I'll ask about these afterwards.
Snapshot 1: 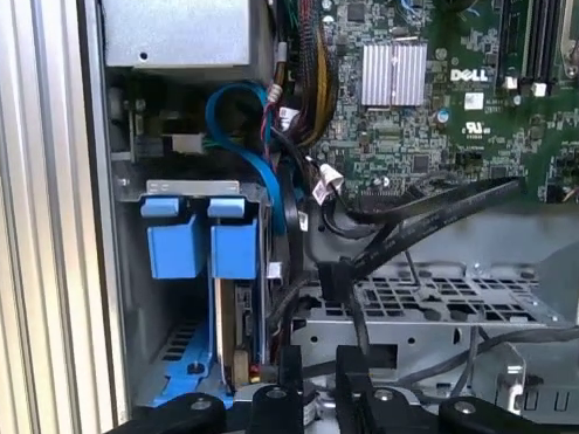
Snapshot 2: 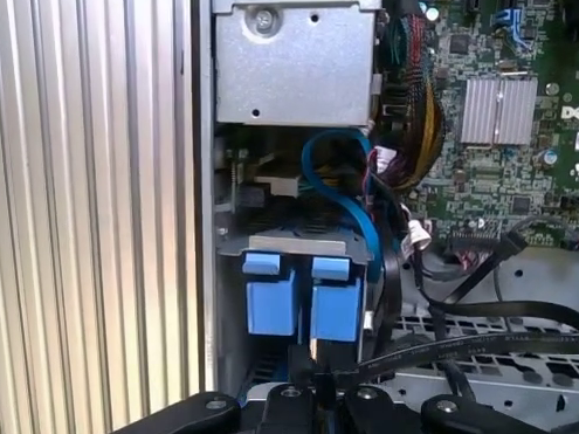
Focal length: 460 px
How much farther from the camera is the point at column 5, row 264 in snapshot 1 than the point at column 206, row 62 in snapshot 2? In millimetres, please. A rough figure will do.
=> 204
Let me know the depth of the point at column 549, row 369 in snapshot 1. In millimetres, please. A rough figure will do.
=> 289
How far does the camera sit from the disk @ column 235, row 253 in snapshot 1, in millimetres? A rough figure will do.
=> 221
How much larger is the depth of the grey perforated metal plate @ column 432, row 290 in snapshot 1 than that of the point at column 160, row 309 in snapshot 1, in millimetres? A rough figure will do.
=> 46
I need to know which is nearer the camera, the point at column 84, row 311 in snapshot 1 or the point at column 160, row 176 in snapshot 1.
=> point at column 160, row 176 in snapshot 1
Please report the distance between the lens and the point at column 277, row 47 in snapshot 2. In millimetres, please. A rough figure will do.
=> 182
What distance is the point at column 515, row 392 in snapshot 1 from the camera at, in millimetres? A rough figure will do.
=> 228
